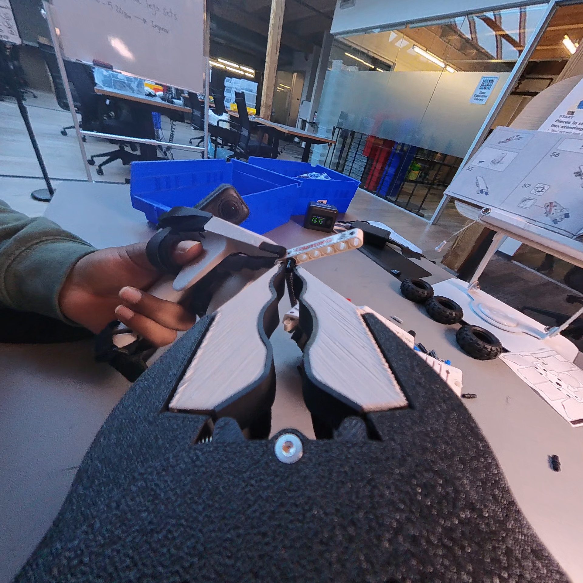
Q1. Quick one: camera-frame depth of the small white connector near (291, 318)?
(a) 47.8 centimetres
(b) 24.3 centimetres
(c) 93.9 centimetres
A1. b

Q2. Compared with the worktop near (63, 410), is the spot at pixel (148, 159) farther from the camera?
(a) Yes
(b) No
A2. a

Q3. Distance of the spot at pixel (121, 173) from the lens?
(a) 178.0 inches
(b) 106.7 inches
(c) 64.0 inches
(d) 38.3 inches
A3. b

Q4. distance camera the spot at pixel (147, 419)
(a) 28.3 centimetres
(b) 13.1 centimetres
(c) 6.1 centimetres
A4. c

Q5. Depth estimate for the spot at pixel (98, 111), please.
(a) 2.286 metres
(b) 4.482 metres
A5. a

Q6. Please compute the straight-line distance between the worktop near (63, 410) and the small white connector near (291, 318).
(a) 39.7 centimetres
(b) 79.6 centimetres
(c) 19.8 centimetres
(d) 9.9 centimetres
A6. c

